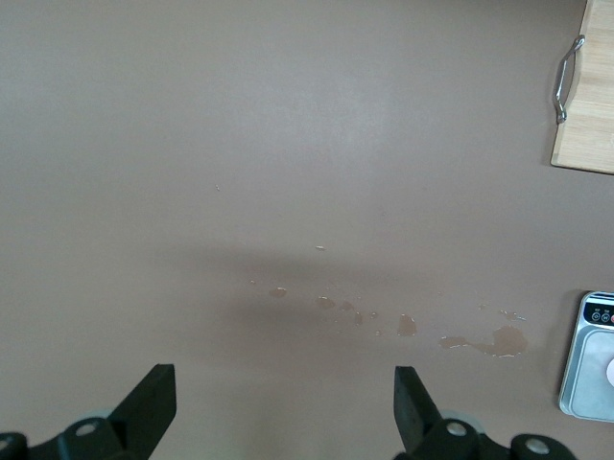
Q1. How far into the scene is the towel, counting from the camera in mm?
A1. I'd need a view that shows the towel, and this one doesn't.

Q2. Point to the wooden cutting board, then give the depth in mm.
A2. 589,95, 522 mm

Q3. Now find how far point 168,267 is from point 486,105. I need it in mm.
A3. About 535 mm apart.

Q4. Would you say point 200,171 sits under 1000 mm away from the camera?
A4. Yes.

